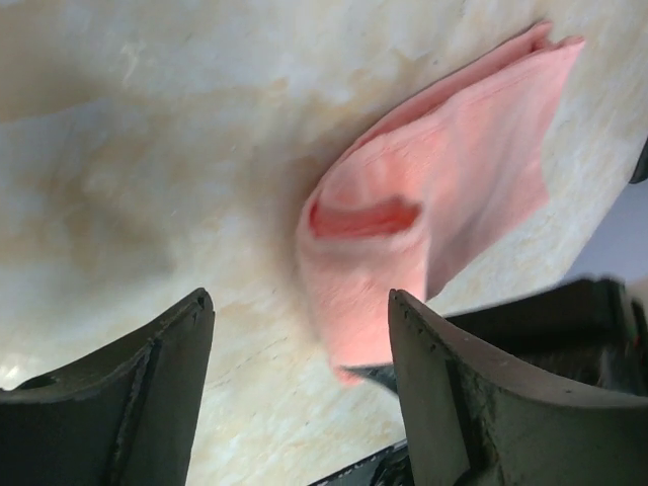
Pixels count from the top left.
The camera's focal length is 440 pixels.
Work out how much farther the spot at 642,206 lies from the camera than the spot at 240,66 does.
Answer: The gap is 23.8 in.
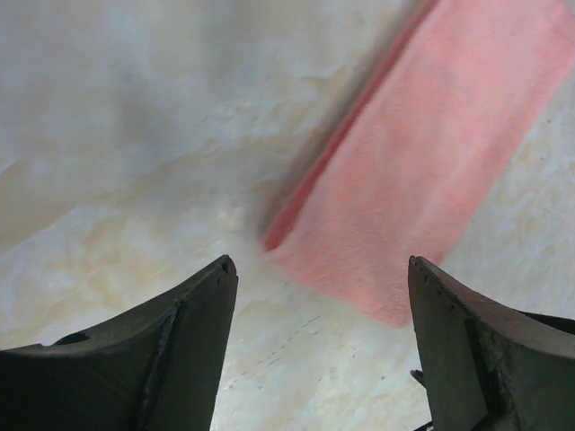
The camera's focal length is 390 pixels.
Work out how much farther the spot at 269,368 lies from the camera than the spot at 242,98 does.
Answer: The gap is 2.5 in.
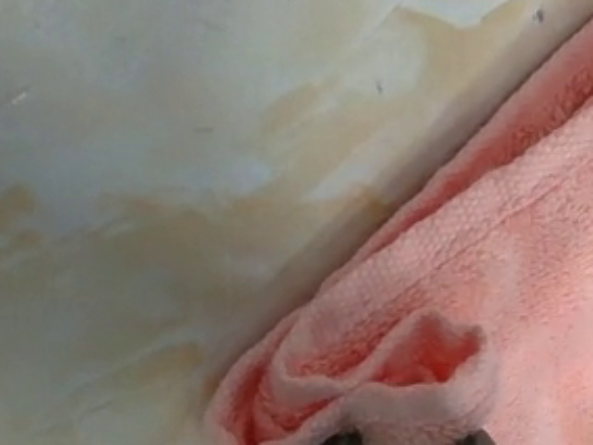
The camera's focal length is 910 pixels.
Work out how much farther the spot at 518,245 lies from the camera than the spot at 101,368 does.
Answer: The gap is 1.5 in.
